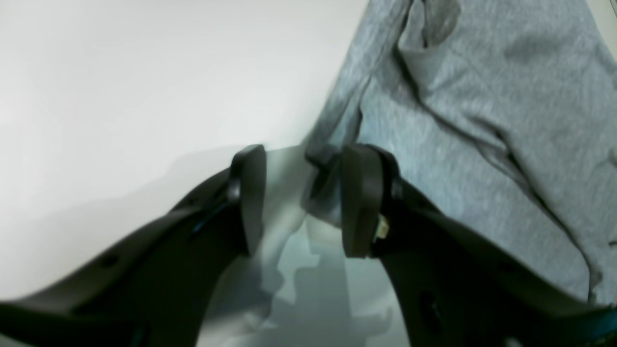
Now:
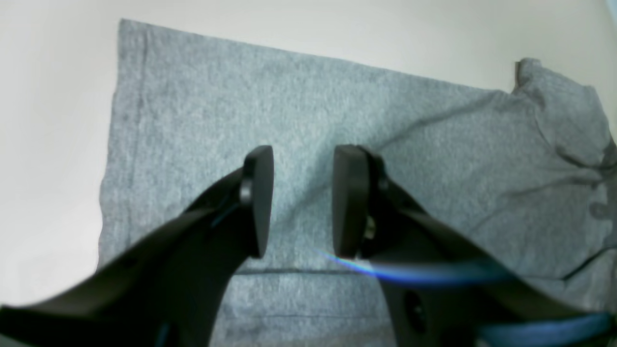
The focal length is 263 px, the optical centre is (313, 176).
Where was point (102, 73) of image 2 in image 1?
out of view
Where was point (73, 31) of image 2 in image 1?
out of view
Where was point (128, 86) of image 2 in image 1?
out of view
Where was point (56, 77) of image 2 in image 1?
out of view
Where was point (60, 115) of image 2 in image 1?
out of view
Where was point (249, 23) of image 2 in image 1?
out of view
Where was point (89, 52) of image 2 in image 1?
out of view
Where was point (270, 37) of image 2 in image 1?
out of view
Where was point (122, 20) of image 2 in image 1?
out of view
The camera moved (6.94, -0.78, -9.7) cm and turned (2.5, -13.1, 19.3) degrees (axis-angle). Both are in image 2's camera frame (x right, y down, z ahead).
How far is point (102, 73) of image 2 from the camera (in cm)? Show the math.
Same point in image 1: out of view, so can't triangulate
Depth ≈ 18.5 cm
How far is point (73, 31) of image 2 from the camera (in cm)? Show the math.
Same point in image 1: out of view, so can't triangulate
Depth ≈ 18.1 cm
